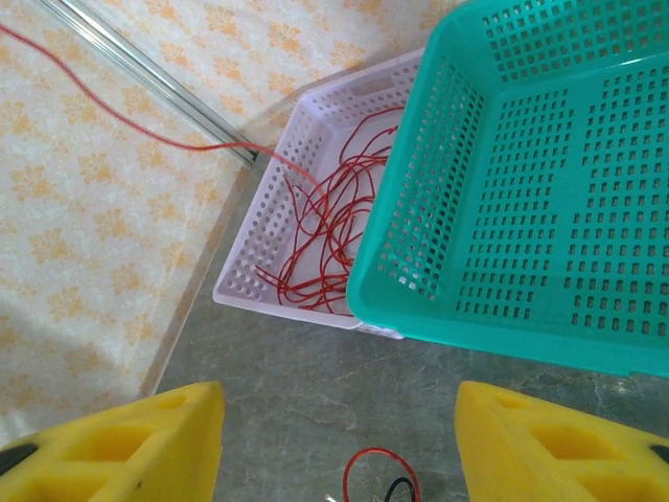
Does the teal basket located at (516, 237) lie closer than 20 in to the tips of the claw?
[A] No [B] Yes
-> [B] Yes
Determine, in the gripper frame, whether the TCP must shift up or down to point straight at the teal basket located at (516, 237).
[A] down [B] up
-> [A] down
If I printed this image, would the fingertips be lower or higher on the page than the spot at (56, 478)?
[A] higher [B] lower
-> [A] higher
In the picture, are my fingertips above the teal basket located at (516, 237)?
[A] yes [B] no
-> [B] no
